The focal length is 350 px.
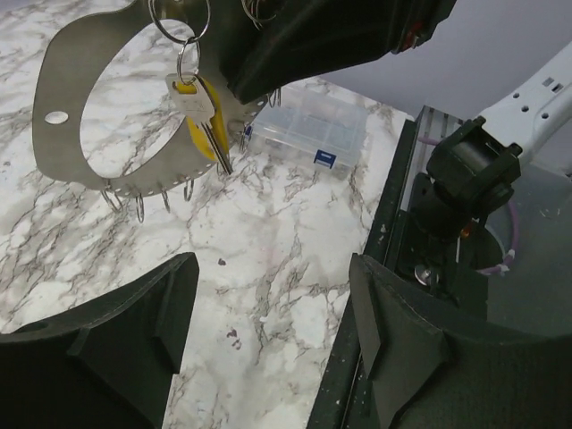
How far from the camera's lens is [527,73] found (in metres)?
0.58

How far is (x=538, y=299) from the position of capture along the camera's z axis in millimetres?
432

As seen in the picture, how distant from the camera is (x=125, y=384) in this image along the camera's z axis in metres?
0.09

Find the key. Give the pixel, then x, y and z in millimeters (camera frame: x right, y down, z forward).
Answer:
(192, 106), at (-45, -52, 162)

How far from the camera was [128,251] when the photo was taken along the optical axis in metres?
0.36

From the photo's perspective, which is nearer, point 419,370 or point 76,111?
point 419,370

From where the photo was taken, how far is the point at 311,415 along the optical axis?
0.30 meters

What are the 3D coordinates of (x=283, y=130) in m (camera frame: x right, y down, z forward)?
(-0.007, -0.121, 0.479)

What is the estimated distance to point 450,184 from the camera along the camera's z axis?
0.38m

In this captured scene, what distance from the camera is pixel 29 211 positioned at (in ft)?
1.20

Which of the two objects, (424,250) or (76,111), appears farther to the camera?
(424,250)

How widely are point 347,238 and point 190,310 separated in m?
0.31

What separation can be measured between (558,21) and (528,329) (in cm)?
45.8

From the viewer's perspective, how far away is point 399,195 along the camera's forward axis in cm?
50.5

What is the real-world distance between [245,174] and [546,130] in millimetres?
335

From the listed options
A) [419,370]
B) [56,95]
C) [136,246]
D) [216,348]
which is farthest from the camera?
[136,246]

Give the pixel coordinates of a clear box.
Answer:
[307, 130]

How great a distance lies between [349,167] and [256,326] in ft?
0.82

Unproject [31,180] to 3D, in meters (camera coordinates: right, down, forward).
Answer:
(-0.291, -0.044, 0.391)
